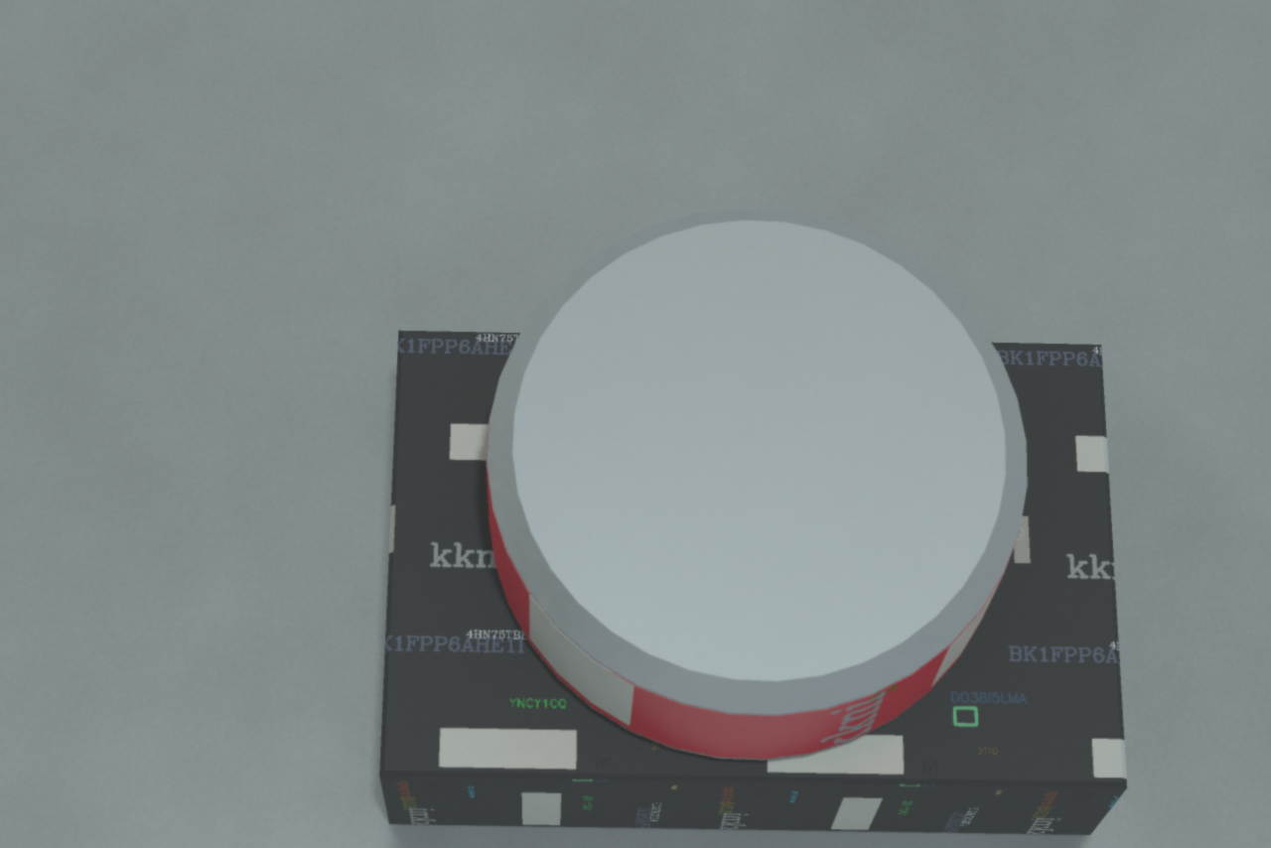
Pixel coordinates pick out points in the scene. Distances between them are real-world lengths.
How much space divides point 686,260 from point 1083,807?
0.373 ft

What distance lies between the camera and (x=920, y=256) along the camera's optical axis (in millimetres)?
525

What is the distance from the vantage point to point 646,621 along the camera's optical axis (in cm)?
42.5

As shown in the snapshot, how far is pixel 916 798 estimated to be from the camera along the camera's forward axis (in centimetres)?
46.2

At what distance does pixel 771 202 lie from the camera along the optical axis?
0.529m

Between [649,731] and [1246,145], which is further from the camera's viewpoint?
[1246,145]

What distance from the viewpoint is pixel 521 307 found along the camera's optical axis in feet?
1.702

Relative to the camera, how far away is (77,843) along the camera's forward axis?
479 millimetres

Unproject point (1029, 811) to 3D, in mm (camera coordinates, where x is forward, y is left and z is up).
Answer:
(470, -66, -65)

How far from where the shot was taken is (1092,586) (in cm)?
46.6

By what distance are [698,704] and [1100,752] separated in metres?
0.074

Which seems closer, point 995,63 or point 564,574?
point 564,574

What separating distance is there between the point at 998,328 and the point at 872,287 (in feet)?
0.262

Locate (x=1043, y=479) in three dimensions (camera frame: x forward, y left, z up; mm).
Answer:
(473, -69, -9)

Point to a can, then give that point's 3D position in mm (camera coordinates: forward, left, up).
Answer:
[753,482], at (434, -18, -9)

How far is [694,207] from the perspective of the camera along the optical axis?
1.731 feet

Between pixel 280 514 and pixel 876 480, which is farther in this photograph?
pixel 280 514

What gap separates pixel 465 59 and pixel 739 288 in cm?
11.5
